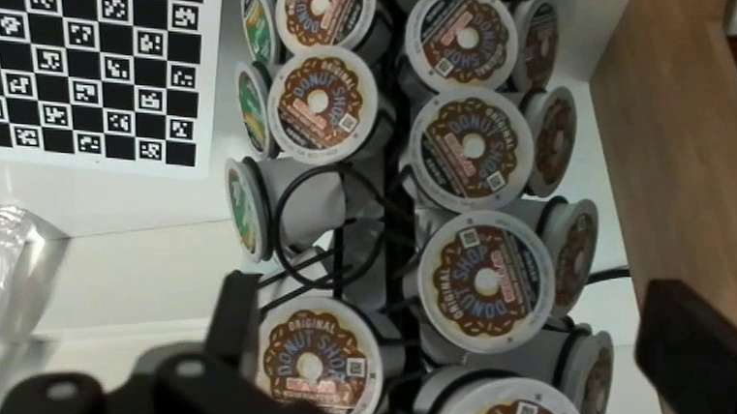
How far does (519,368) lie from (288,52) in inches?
7.24

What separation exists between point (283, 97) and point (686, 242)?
221 mm

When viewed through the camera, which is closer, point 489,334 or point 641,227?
point 489,334

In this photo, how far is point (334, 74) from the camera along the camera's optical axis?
0.963ft

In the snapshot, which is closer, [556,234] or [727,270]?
[556,234]

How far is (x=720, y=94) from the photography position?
0.348 metres

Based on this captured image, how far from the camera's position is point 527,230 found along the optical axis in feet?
0.857

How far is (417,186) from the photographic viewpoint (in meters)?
0.278

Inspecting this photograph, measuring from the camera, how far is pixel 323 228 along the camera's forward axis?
0.299m

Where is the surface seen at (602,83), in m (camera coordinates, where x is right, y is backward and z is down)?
(0.156, -0.492, -0.082)

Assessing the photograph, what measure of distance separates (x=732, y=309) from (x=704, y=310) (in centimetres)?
21.5

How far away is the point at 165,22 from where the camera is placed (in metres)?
0.411

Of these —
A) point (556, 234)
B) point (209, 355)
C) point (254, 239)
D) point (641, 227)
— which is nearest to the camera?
point (209, 355)

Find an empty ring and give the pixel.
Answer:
[276, 235]

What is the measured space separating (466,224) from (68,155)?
32.1 centimetres

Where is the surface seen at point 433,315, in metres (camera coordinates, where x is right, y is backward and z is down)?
(0.022, -0.243, 0.037)

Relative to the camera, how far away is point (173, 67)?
1.411ft

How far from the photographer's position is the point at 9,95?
0.433 meters
